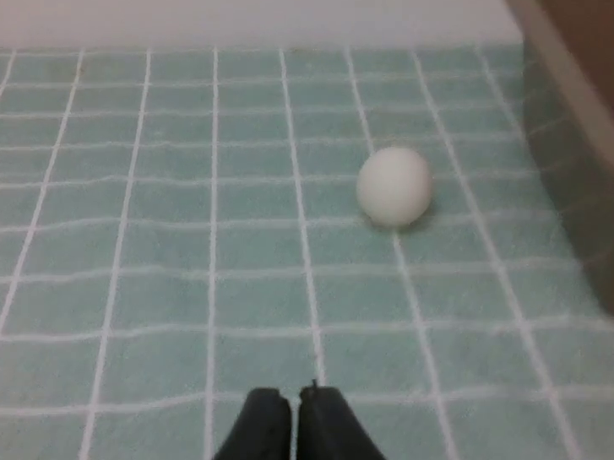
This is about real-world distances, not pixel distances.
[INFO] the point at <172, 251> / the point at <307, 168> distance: 10.5 centimeters
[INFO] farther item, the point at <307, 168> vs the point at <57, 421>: the point at <307, 168>
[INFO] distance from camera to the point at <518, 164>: 45.9 centimeters
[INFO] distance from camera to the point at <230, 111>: 49.7 centimeters
